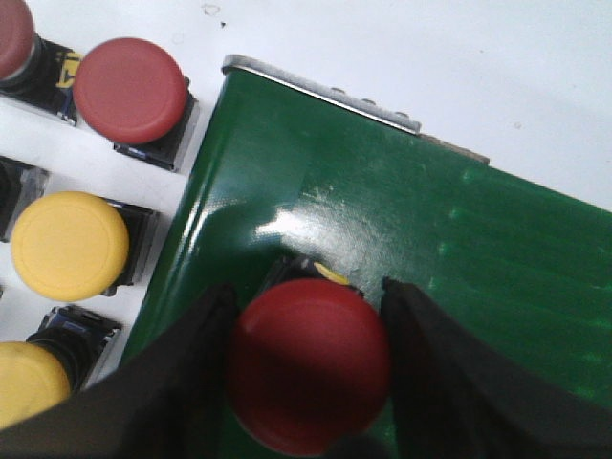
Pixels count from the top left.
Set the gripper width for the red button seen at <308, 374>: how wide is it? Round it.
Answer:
4 centimetres
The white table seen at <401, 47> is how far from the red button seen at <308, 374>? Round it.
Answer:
21 centimetres
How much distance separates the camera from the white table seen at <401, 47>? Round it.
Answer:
26 centimetres
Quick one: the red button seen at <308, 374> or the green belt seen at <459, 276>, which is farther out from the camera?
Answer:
The green belt
